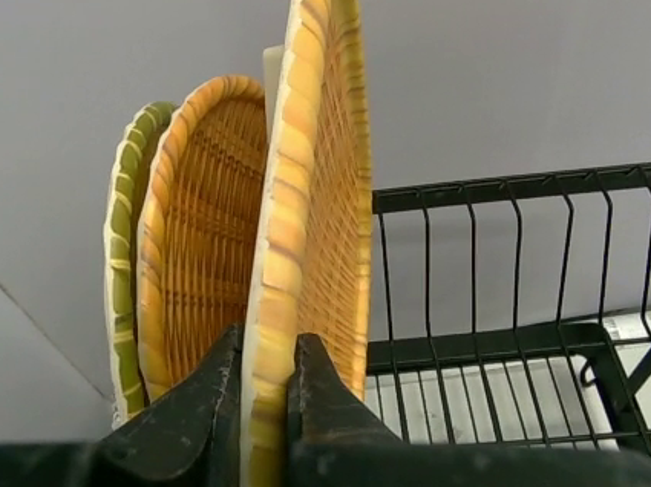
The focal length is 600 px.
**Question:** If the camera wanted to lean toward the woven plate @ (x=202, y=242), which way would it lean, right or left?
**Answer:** Left.

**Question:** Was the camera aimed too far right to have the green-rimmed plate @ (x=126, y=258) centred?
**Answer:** Yes.

